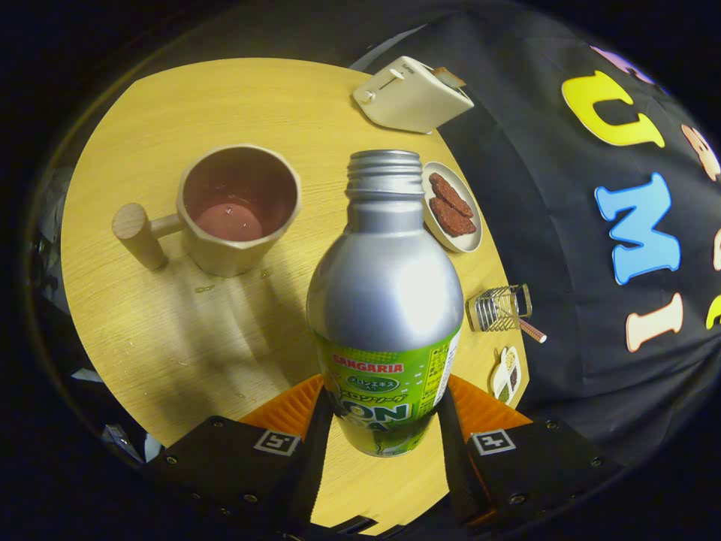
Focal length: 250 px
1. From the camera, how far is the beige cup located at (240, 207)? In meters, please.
0.224 m
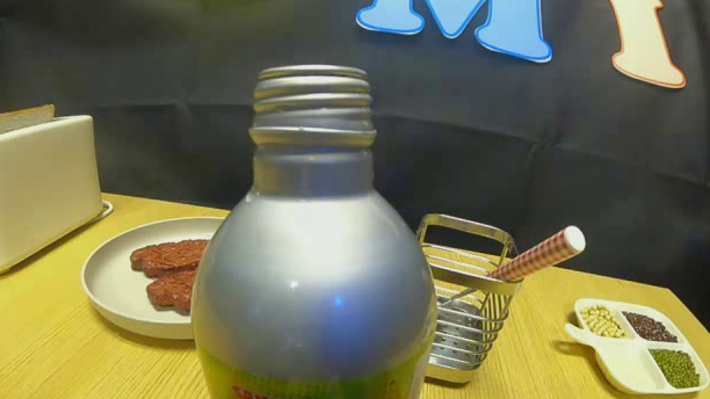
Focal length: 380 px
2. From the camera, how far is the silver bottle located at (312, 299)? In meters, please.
0.070 m
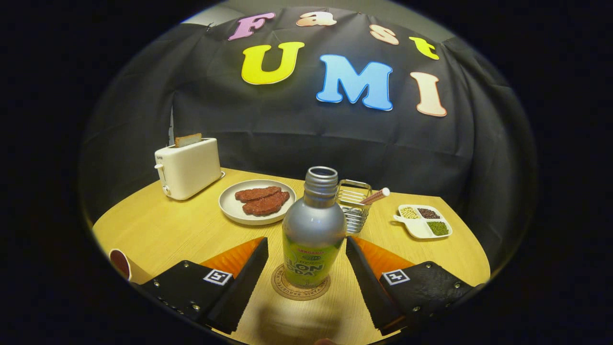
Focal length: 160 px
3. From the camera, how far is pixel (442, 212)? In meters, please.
0.350 m
